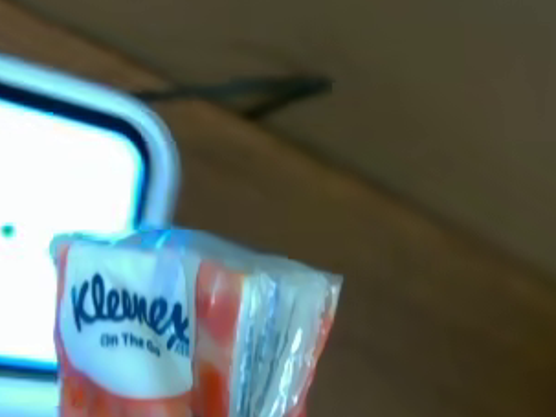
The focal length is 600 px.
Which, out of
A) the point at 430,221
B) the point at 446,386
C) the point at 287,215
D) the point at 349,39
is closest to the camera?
the point at 349,39

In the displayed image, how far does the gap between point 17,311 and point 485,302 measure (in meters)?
0.31

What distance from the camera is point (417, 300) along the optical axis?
0.36 metres

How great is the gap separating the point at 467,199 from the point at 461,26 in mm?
140

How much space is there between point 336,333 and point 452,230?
12.3cm

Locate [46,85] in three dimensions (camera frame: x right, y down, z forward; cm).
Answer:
(-7.1, -3.7, 17.7)

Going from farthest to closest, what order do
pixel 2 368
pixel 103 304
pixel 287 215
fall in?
pixel 287 215 > pixel 2 368 > pixel 103 304

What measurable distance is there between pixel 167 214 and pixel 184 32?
0.415ft

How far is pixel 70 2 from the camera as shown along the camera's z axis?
0.920 ft

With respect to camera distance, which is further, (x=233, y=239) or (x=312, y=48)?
(x=233, y=239)

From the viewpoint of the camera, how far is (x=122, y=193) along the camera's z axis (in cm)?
18.6

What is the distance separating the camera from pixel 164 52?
30.0 centimetres

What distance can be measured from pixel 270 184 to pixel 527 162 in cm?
13.7

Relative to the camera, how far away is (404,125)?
0.32 metres

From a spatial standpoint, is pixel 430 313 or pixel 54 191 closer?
pixel 54 191

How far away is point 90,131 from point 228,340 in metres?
0.11

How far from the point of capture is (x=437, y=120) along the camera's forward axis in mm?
313

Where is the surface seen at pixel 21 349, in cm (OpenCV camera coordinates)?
(-7.7, 4.2, 17.0)

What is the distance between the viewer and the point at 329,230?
342 millimetres

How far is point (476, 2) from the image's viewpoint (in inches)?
9.64

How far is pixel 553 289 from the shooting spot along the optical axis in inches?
17.17

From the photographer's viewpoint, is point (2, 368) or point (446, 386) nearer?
point (2, 368)

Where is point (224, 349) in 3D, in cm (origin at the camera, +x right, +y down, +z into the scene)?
(-0.8, 2.2, 9.1)
